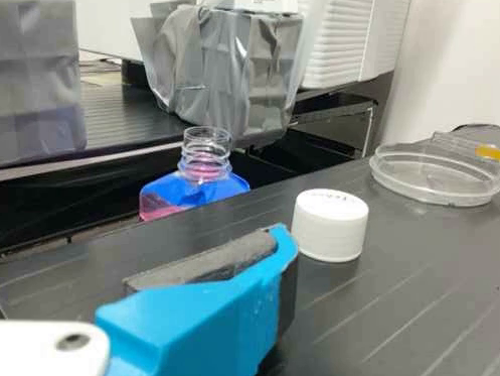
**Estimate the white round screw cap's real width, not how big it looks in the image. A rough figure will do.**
39 millimetres

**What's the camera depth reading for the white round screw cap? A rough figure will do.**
224 millimetres

